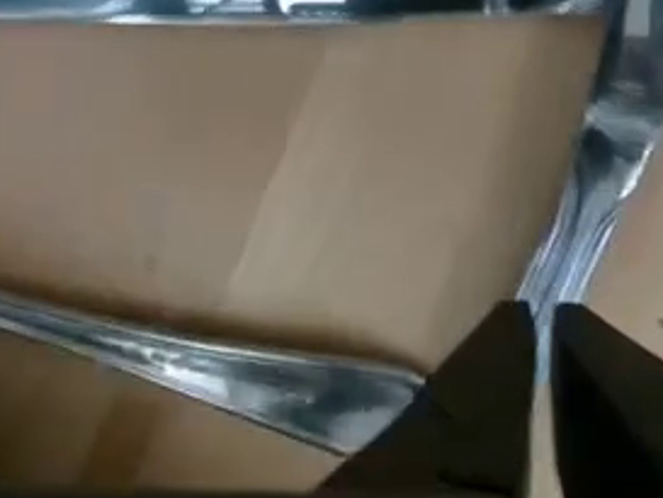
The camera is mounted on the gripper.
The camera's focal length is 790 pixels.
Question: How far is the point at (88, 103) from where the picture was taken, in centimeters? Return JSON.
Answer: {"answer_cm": 12.9}

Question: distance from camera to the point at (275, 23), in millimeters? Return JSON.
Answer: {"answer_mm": 117}

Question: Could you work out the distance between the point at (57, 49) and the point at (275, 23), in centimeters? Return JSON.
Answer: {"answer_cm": 3.4}

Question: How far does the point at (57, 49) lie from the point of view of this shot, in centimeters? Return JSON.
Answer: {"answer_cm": 12.5}

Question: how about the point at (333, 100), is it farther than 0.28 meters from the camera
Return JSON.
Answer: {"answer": false}

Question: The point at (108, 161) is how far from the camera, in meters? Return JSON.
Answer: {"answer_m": 0.133}

